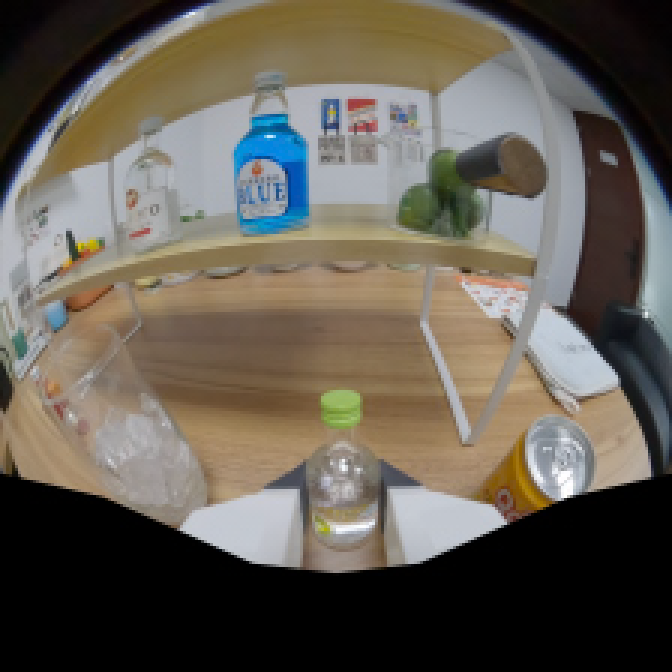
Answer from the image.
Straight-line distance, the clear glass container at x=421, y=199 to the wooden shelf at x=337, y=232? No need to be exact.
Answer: 4cm
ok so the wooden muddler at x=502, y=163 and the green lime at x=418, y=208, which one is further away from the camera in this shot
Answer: The green lime
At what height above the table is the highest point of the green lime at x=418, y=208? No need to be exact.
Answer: 18cm
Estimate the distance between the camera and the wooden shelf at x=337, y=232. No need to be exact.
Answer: 12cm
